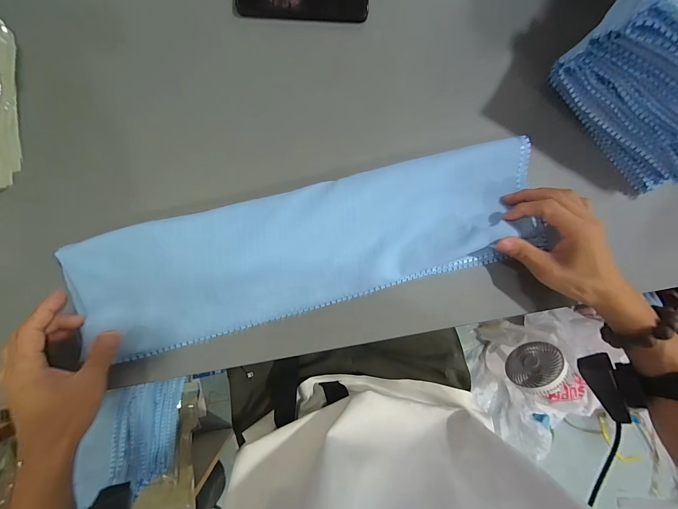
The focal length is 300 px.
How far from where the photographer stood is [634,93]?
1.066 feet

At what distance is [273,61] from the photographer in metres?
0.406

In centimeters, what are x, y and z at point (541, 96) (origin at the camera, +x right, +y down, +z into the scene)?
(26.6, -20.7, 39.0)

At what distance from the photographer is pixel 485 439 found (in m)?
0.325

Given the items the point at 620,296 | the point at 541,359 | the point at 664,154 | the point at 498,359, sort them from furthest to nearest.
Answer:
the point at 498,359 > the point at 541,359 > the point at 664,154 > the point at 620,296

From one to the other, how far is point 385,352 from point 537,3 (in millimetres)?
520

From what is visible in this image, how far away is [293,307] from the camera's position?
0.353 meters

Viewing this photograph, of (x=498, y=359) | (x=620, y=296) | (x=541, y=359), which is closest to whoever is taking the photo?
(x=620, y=296)

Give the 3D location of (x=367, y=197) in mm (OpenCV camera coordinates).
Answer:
(33, -66, 340)

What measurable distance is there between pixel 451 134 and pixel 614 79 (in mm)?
172

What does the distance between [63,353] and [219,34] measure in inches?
17.20

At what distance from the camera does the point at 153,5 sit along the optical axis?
0.365 m

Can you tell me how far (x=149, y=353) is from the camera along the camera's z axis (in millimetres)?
338

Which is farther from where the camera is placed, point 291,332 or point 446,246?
point 291,332

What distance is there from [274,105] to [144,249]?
0.843ft

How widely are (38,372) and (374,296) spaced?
381 mm

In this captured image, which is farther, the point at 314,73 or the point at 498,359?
the point at 498,359

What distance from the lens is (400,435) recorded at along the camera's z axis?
0.333m

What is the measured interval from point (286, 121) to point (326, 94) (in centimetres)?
7.0

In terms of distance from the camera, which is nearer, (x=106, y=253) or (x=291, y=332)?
(x=106, y=253)

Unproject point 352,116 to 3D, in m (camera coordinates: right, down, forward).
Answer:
(0.019, -0.202, 0.434)

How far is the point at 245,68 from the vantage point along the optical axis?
39.7cm

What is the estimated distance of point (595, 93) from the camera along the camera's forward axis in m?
0.349
